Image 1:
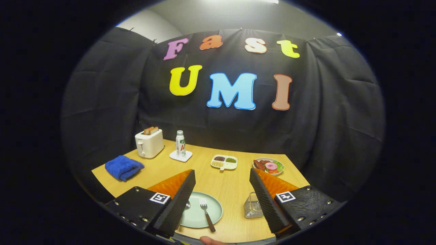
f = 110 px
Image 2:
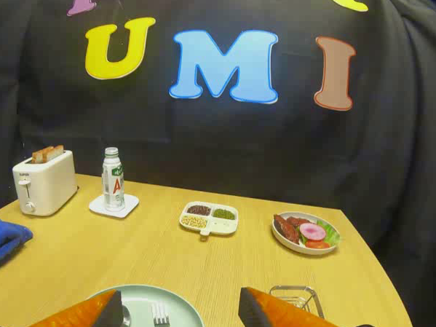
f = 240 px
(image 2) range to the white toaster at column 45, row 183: 20 inches
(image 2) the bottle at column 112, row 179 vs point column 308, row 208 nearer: the bottle at column 112, row 179
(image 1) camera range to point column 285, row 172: 21 inches
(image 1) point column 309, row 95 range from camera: 25 inches
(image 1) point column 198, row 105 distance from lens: 33 inches
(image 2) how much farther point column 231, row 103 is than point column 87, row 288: 17 inches
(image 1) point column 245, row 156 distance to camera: 30 inches
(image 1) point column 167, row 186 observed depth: 3 inches
